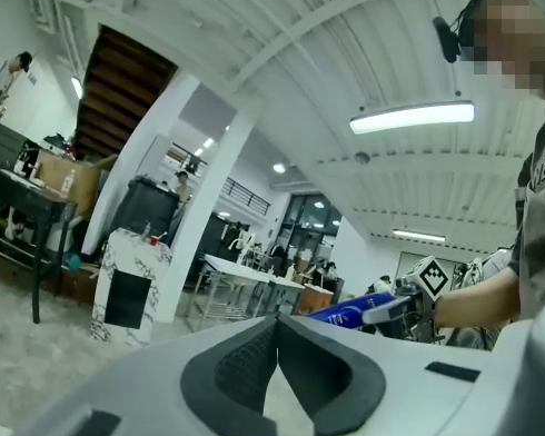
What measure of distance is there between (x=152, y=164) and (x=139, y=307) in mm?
2167

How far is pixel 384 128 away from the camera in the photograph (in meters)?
1.369

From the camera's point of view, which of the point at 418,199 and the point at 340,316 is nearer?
the point at 340,316

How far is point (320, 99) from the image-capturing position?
1.726m

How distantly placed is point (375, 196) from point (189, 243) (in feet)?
10.846

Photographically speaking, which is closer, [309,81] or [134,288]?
[134,288]

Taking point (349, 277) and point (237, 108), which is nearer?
point (237, 108)

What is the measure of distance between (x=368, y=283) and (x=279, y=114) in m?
4.879

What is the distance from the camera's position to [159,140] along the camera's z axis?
7.313ft

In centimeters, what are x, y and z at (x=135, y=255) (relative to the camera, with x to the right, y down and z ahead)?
(-90.5, 23.2, 90.2)

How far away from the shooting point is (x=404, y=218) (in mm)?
3199

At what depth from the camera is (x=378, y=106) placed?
148.3 centimetres

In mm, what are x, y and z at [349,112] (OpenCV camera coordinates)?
(906, -1246, 1737)

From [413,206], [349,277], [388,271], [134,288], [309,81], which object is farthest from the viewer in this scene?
[349,277]

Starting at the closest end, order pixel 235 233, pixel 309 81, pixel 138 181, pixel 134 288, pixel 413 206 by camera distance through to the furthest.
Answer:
pixel 134 288 < pixel 138 181 < pixel 309 81 < pixel 235 233 < pixel 413 206

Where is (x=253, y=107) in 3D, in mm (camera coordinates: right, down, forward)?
(-233, -1384, 1906)

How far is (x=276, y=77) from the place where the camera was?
1.642 meters

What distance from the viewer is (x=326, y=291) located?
3.027 meters

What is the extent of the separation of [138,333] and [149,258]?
1.970ft

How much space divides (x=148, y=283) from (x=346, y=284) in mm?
5220

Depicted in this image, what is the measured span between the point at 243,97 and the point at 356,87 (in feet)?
4.175

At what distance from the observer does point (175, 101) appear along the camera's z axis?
6.259 ft

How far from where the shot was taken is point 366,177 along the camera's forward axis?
8.768 ft
